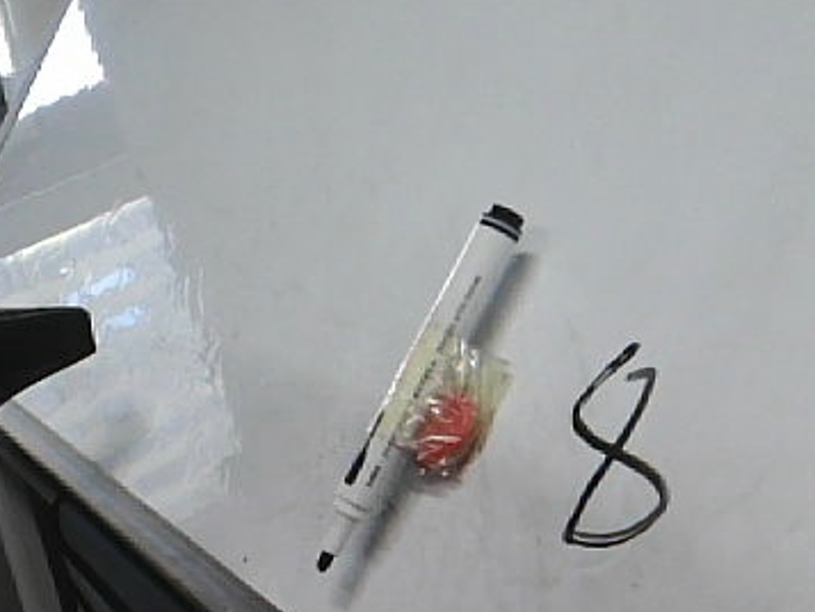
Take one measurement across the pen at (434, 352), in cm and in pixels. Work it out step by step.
Real size: about 14.9 cm
Edges: (321, 572), (508, 211)
Size in pixels = sqrt((508 - 321)^2 + (572 - 211)^2) = 407 px
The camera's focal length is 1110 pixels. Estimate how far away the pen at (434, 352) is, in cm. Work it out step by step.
Depth = focal length * real size / size in pixels = 1110 * 14.9 / 407 = 40.6 cm
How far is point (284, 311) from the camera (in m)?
0.513
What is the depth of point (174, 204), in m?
0.645
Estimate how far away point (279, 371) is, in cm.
49.9
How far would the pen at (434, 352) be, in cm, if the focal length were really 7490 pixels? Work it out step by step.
Depth = focal length * real size / size in pixels = 7490 * 14.9 / 407 = 274.2 cm
